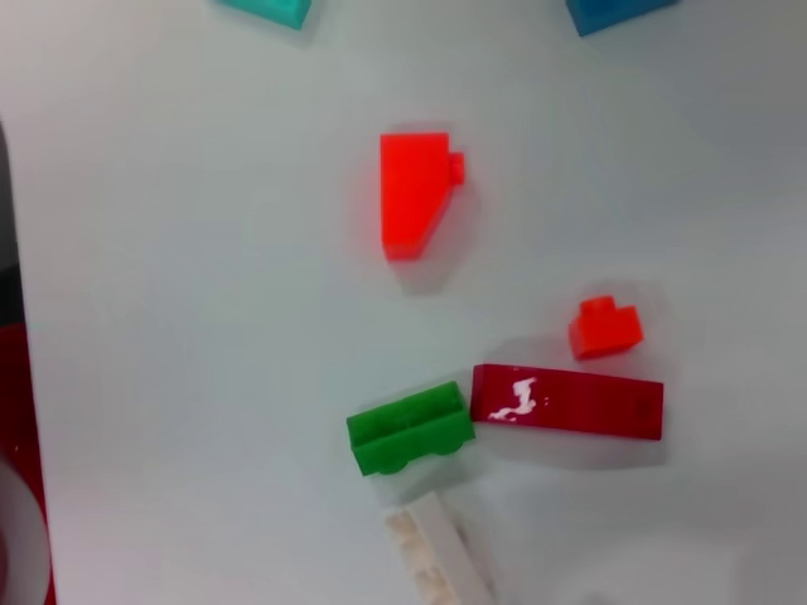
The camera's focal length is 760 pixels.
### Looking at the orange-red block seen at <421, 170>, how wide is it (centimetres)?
I'd estimate 1.8 centimetres.

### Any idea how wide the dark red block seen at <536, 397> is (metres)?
0.014 metres

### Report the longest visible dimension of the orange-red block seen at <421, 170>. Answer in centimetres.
Somewhere around 3.1 centimetres.

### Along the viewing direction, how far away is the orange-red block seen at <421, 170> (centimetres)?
Approximately 20.5 centimetres.

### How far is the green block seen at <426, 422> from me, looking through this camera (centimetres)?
Looks like 19.2 centimetres.

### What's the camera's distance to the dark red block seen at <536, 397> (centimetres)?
19.6 centimetres or so.

